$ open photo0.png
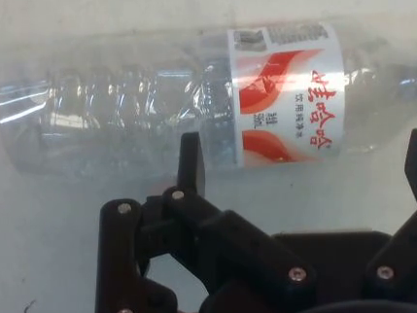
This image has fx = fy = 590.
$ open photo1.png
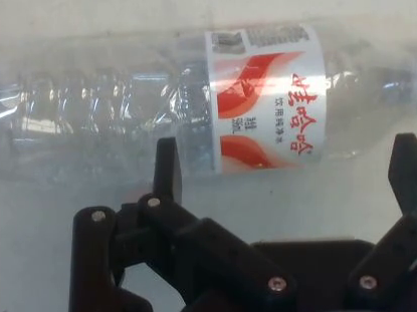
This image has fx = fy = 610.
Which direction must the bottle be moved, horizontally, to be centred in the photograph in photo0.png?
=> left
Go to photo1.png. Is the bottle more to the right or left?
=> right
